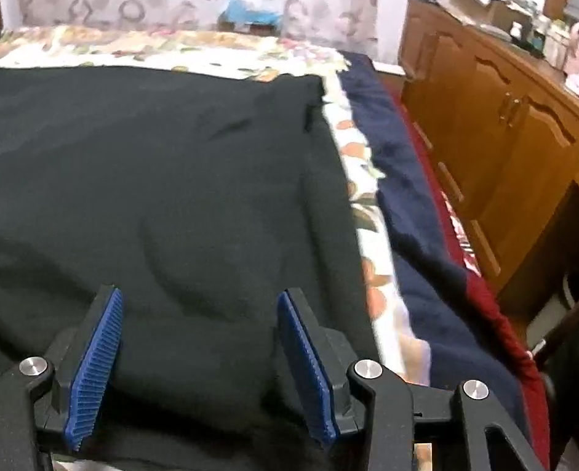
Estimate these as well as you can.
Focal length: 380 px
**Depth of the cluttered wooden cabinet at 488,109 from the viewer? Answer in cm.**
approx. 124.5 centimeters

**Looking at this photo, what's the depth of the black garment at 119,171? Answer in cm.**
approx. 19.9 centimeters

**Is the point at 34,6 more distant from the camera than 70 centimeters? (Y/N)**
Y

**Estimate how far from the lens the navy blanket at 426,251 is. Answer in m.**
approx. 0.597 meters

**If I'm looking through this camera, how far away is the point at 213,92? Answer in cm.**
approx. 28.5 centimeters

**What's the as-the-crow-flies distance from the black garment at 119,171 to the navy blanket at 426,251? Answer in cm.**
approx. 51.7 centimeters

